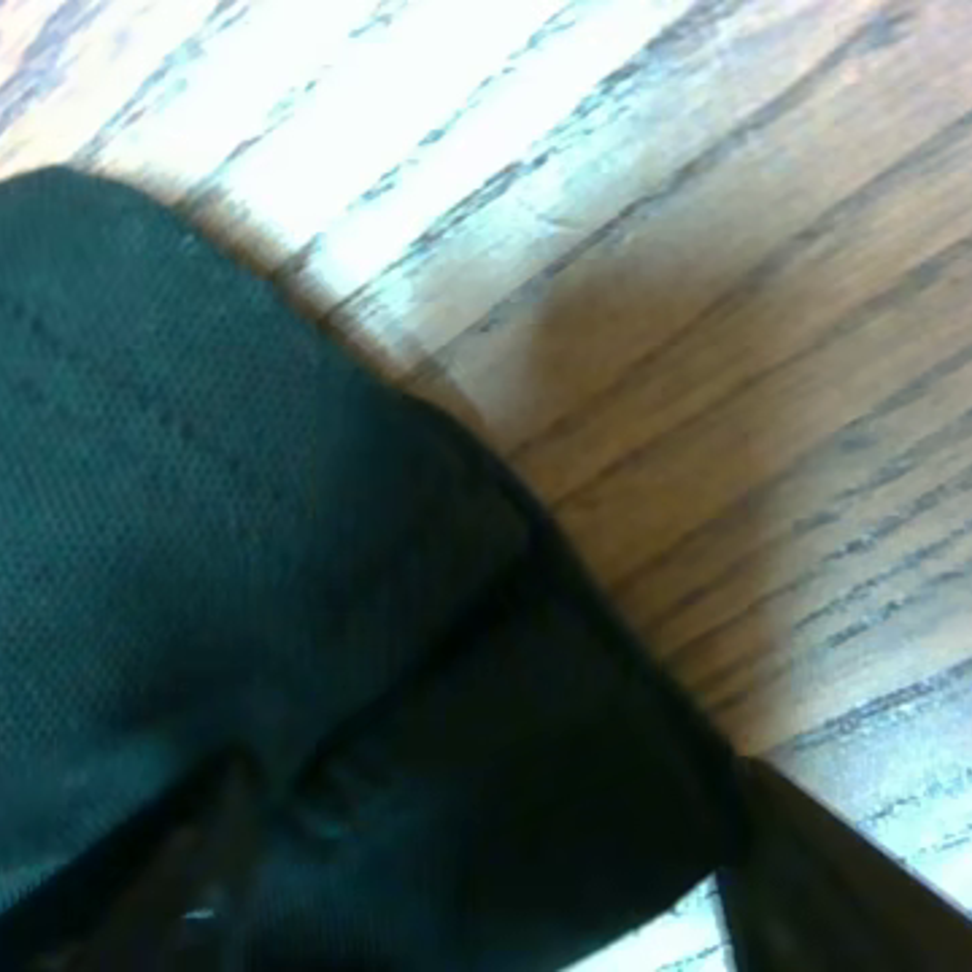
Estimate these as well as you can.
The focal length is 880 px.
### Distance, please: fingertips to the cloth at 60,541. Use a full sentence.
The cloth at 60,541 is located 5 centimetres from the end effector's fingertips.

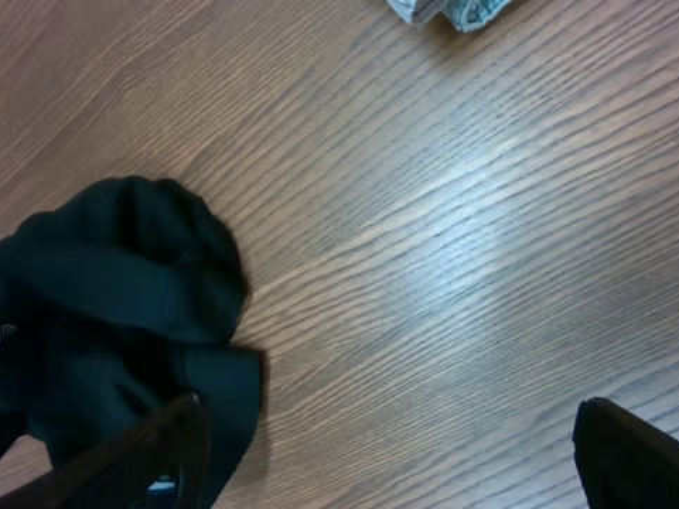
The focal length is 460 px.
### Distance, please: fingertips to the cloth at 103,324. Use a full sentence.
The cloth at 103,324 is located 30 centimetres from the end effector's fingertips.

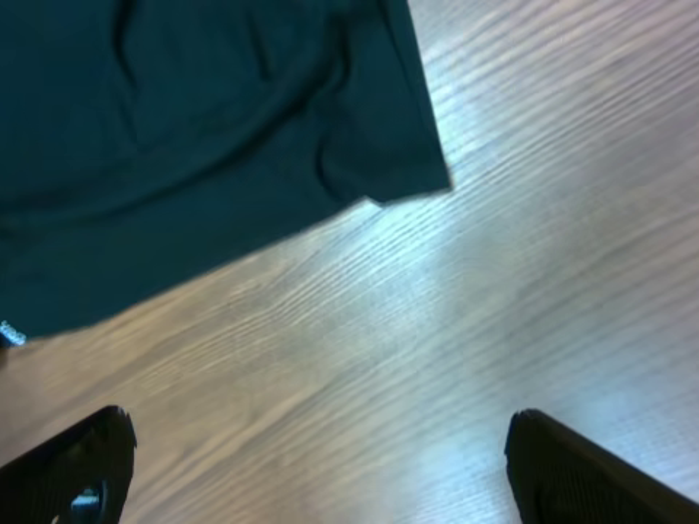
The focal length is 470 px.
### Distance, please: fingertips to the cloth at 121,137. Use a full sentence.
The cloth at 121,137 is located 37 centimetres from the end effector's fingertips.

